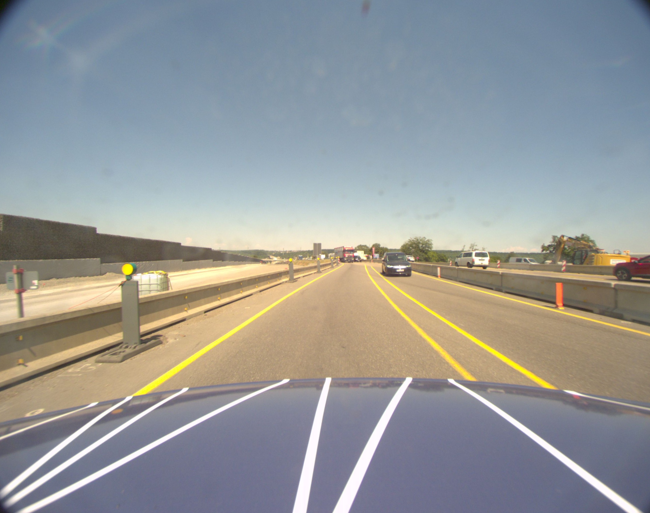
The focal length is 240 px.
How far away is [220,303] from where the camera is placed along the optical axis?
25.2ft

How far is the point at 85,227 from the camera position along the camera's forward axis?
22.1m

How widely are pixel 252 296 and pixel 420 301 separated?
6.52m

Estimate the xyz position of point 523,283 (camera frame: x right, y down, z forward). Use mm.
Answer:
(6992, 962, 8228)

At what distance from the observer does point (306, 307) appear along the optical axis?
7.91 m

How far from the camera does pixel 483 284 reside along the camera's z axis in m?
10.7

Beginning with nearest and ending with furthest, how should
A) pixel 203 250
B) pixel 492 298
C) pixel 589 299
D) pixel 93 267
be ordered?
1. pixel 589 299
2. pixel 492 298
3. pixel 93 267
4. pixel 203 250

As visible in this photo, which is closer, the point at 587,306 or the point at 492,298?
the point at 587,306

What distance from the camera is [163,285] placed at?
936 cm

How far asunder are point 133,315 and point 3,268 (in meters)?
20.5

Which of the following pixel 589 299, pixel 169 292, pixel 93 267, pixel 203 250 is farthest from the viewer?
pixel 203 250

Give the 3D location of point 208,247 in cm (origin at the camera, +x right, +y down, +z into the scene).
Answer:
(-2843, -220, 5893)

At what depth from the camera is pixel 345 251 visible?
2289 inches

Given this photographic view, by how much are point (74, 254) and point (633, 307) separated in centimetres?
3246

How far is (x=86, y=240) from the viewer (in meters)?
22.2

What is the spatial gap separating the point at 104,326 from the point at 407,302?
25.8 feet

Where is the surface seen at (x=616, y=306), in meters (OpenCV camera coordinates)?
(6.74, 1.15, 5.37)

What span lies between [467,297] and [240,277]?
2132 centimetres

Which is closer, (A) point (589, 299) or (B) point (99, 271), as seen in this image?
(A) point (589, 299)

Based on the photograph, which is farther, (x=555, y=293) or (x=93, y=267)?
(x=93, y=267)

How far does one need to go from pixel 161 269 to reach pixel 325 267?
2501 centimetres

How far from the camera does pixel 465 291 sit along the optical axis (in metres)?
10.4

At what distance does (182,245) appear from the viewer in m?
43.7
